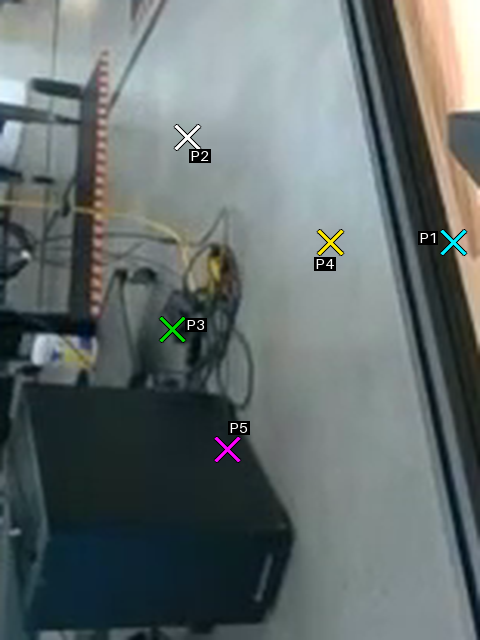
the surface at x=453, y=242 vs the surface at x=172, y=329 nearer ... surface at x=453, y=242
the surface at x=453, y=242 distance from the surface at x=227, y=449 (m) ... 2.33
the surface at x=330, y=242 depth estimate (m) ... 2.46
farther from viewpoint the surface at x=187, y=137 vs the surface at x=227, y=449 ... surface at x=187, y=137
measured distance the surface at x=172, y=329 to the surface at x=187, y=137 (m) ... 0.70
